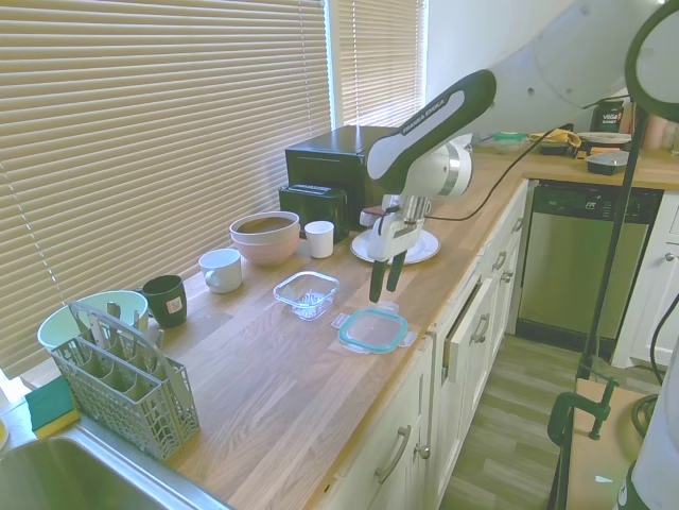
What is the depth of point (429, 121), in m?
0.573
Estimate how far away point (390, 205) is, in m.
0.787
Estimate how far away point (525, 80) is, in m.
0.482
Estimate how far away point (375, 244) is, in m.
0.754
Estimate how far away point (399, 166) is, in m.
0.628
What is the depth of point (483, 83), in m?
0.508
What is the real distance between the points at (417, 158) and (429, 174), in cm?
5.7
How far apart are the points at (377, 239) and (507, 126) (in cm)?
29.9
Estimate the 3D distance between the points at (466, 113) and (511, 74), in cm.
6.4
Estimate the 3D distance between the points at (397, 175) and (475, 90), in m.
0.170
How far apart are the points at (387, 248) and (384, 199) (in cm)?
10.4
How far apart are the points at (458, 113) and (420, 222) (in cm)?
37.4
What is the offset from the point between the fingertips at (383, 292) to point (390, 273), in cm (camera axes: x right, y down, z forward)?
1.9, -3.9, 2.8
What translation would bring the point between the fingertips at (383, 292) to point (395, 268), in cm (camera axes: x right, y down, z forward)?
2.7, -5.0, 2.1
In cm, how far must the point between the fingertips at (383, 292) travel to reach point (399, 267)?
6.5
